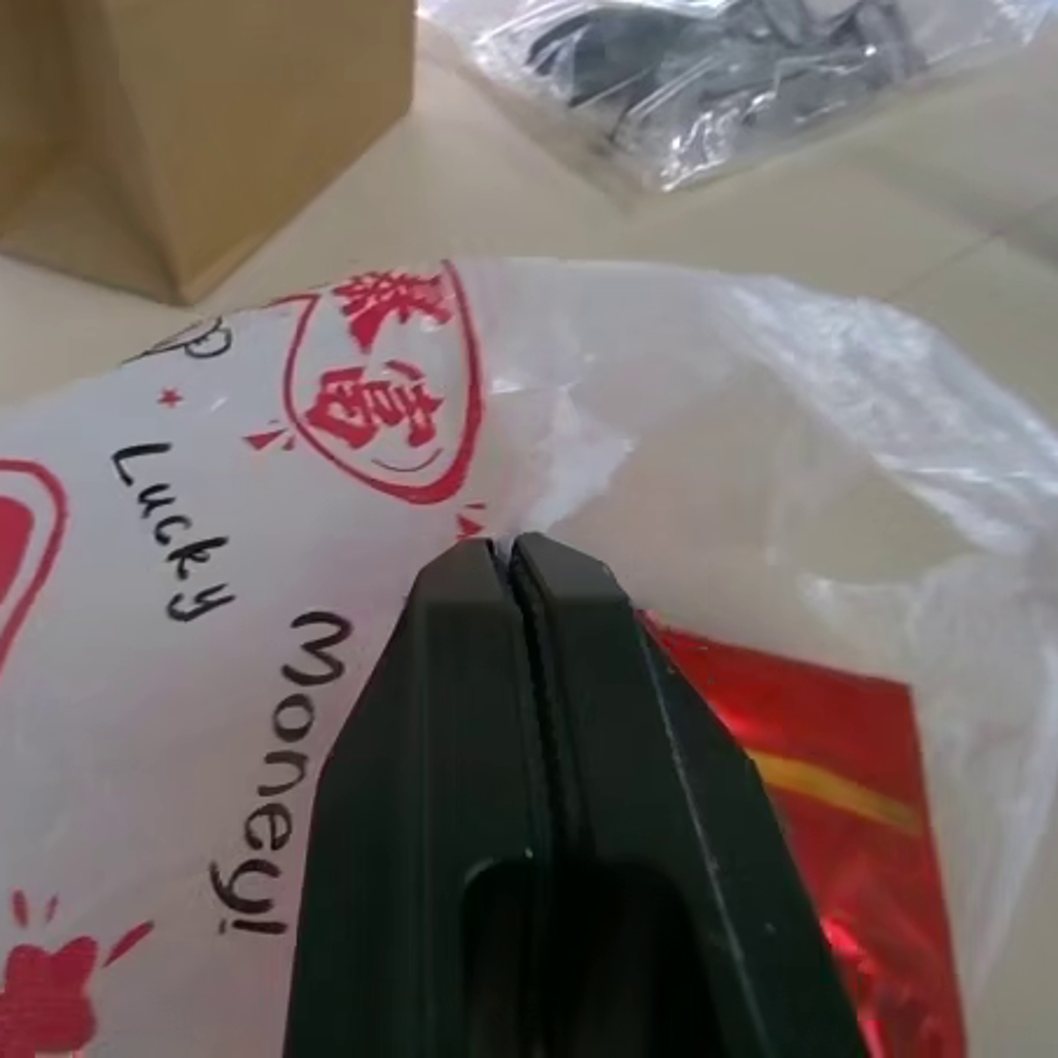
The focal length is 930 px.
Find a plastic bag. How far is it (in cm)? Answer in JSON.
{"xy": [685, 59], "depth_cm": 41.3}
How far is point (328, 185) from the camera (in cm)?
39.5
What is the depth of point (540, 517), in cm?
12.8
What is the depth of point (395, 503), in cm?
12.2
